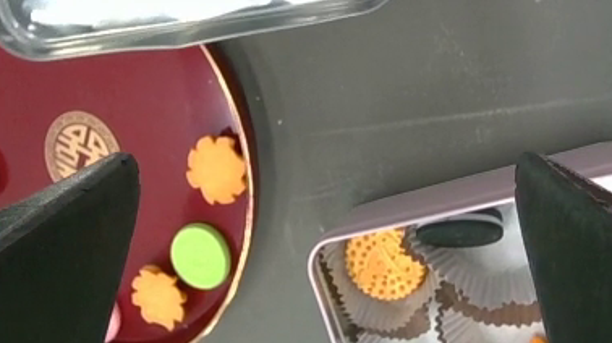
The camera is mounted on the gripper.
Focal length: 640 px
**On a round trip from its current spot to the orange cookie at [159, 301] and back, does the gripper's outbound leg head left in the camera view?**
Yes.

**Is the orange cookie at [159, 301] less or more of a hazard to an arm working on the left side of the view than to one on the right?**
More.

